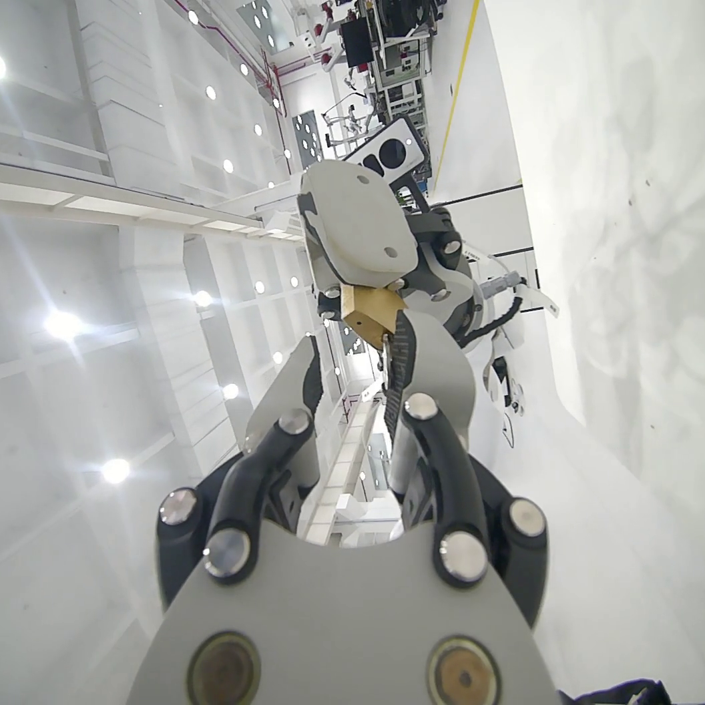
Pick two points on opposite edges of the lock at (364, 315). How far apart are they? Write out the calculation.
Real size ≈ 2.9 cm
Endpoints: (353, 331), (383, 288)
Size in pixels = sqrt((383 - 353)^2 + (331 - 288)^2) = 52 px
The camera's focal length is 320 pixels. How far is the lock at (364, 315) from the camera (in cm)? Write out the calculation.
Depth = focal length * real size / size in pixels = 320 * 2.9 / 52 = 17.8 cm
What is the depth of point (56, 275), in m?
3.11
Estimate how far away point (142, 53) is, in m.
4.16
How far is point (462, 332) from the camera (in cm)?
23.9
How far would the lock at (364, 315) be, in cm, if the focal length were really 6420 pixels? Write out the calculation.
Depth = focal length * real size / size in pixels = 6420 * 2.9 / 52 = 358.0 cm
